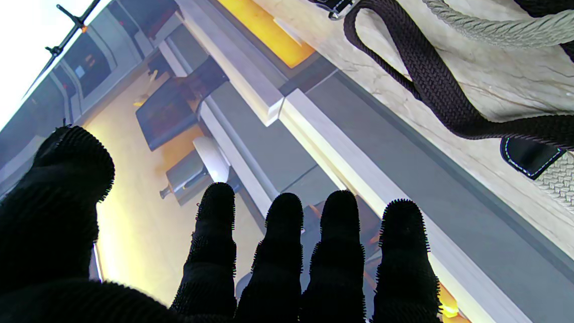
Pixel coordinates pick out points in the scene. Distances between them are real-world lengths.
Prompt: Tell me the distance between the spot at pixel x=411, y=73 and the spot at pixel x=13, y=52.
Response: 1.267 m

Prompt: Tell me the distance from the viewpoint to the spot at pixel x=27, y=36.
Response: 0.877 m

Prompt: Please determine whether the spot at pixel x=471, y=44 is closer to the camera than the spot at pixel x=411, y=73.
Response: yes

Prompt: For this image, is the spot at pixel x=279, y=77 less than 0.3 m away from the camera?
Response: no

